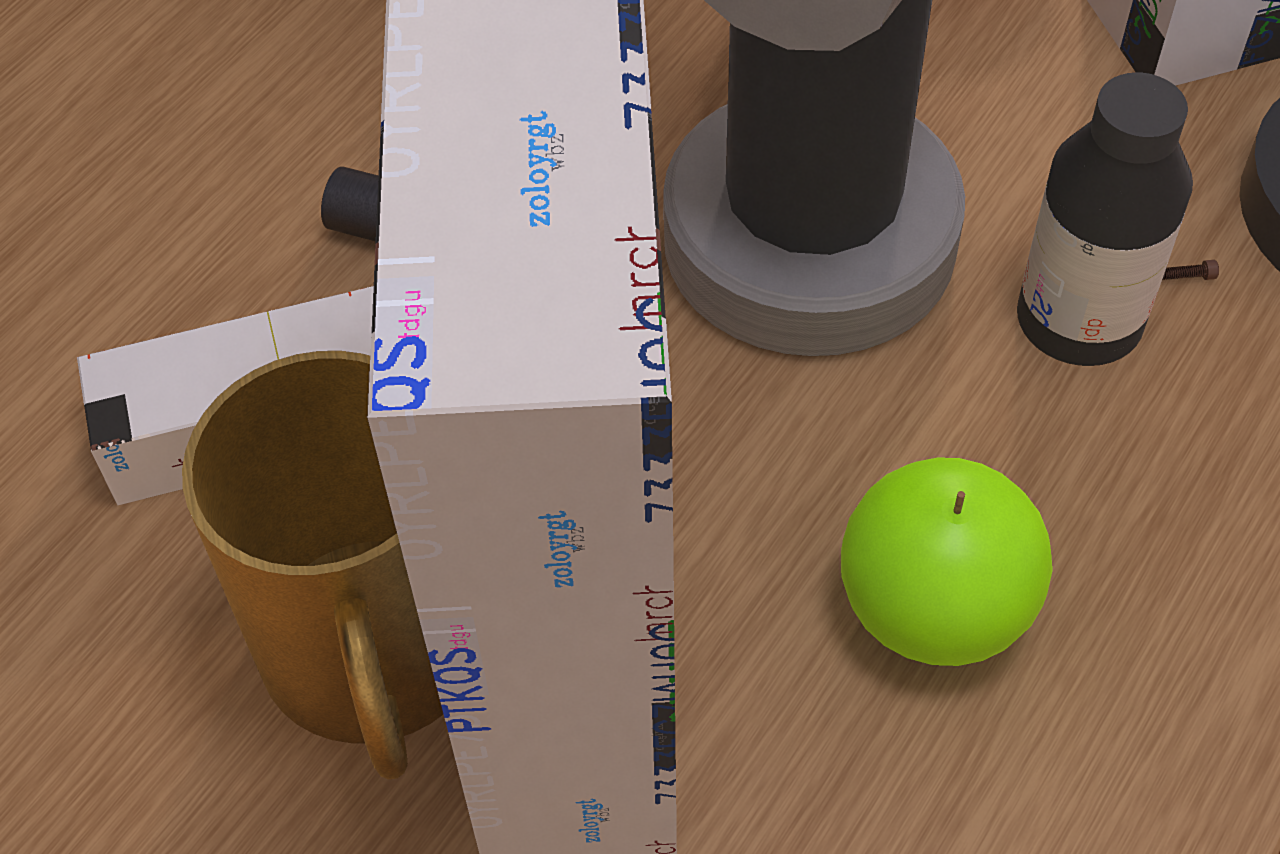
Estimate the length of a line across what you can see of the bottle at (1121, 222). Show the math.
Actual span ≈ 4.8 cm
Edge pixels: (1043, 196), (1175, 240)
Span in pixels = sqrt((1175 - 1043)^2 + (240 - 196)^2) = 139 px
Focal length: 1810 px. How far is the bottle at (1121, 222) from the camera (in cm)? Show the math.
Distance = focal length * actual span / span in pixels = 1810 * 4.8 / 139 = 62.5 cm
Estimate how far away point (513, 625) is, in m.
0.39
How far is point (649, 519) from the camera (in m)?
0.36
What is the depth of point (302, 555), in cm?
64.0
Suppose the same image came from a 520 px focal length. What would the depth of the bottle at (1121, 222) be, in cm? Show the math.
Distance = focal length * actual span / span in pixels = 520 * 4.8 / 139 = 18.0 cm
